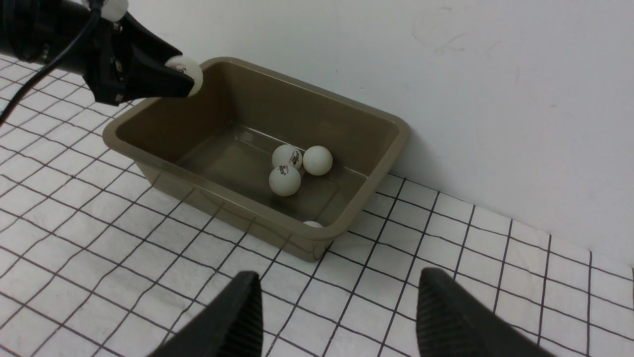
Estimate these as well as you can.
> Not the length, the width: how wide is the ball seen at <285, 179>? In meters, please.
Something like 0.039 meters.
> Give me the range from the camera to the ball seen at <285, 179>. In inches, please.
I'd say 21.6 inches.
